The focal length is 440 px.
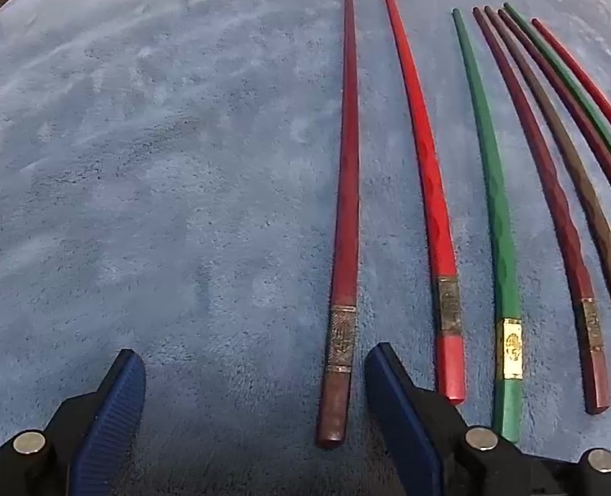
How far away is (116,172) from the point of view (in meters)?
0.15

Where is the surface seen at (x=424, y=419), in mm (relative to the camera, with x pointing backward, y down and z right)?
(-83, 35, 25)

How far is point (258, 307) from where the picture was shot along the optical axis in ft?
0.43

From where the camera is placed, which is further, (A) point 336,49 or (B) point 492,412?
(A) point 336,49

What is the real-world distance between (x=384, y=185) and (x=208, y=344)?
0.08 m

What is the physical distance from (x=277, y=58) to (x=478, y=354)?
154 millimetres

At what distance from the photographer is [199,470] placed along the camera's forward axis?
4.12 inches

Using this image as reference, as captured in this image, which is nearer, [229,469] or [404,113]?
[229,469]

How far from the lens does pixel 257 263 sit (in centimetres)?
13.8

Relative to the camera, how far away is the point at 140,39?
0.20 m

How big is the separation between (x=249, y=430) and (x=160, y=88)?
0.479ft

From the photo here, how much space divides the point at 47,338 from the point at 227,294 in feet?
0.20

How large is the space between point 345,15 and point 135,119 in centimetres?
13.0

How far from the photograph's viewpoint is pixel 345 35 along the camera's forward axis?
20.8 cm

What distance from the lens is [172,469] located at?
4.09 inches

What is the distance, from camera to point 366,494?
10.5cm

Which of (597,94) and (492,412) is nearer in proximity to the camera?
(492,412)

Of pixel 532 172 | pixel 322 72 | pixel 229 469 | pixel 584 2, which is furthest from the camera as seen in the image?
pixel 584 2

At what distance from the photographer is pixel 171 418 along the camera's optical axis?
0.365ft

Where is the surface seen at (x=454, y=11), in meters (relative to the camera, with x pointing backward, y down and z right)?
(-0.235, -0.144, 0.096)

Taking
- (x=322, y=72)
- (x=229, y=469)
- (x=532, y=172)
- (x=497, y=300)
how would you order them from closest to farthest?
(x=229, y=469), (x=497, y=300), (x=532, y=172), (x=322, y=72)

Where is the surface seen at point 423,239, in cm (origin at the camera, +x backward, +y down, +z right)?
(-14.8, -0.3, 4.0)
